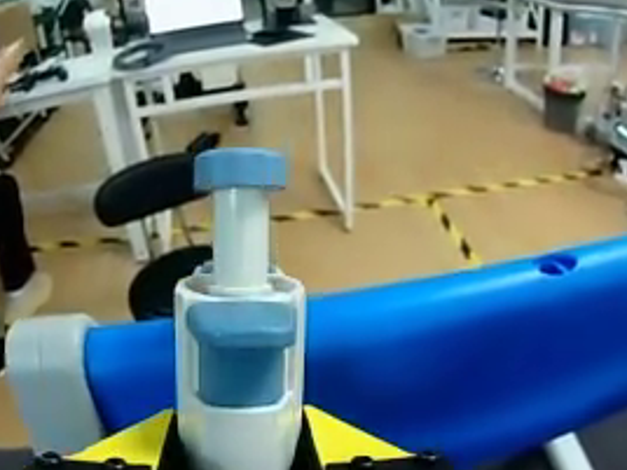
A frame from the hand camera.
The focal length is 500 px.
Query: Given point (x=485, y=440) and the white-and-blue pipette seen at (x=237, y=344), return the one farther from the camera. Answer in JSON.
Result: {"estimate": "point (x=485, y=440)"}
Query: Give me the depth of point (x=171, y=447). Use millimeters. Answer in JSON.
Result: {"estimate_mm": 92}
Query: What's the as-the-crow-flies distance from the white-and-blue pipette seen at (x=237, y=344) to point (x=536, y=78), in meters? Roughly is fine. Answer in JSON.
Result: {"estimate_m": 3.93}
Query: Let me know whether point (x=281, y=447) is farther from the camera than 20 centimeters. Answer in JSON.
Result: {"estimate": false}
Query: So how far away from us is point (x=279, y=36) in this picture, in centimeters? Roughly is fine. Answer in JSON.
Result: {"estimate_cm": 160}
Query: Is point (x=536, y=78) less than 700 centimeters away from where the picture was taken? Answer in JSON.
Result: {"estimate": true}
